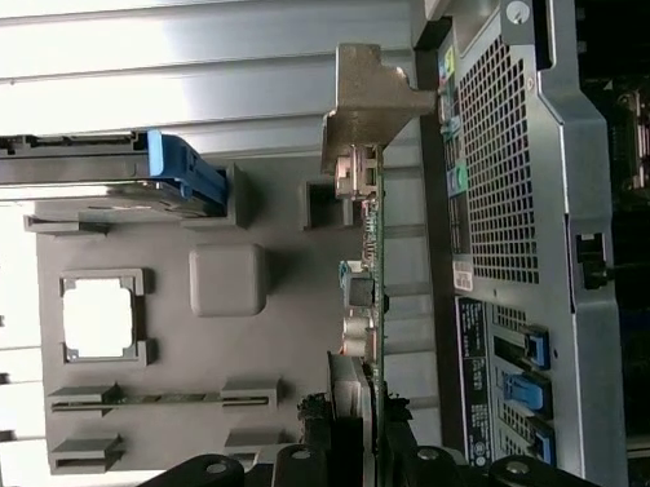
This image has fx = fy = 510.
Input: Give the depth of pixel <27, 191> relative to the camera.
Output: It's about 195 millimeters away.
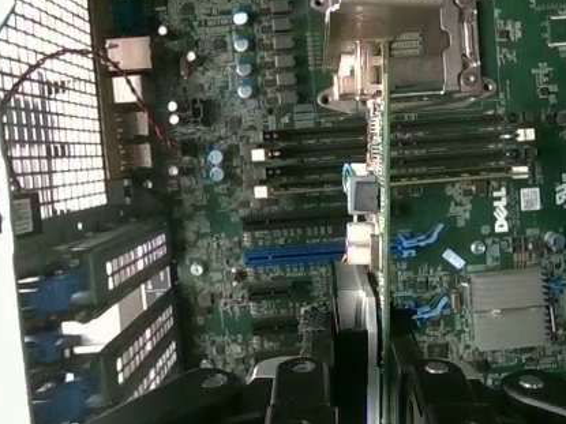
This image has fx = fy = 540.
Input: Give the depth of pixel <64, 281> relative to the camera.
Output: It's about 209 millimeters away.
